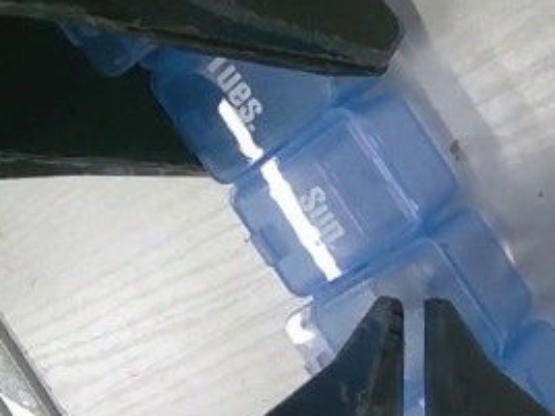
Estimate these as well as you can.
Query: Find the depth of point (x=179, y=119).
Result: It's 6.7in away.
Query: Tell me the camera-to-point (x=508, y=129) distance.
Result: It's 6.1in away.
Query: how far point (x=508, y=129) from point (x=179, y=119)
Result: I'd say 2.6in.
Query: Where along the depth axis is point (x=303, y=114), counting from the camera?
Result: About 6.1in.
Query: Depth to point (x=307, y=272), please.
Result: Somewhere near 6.5in.
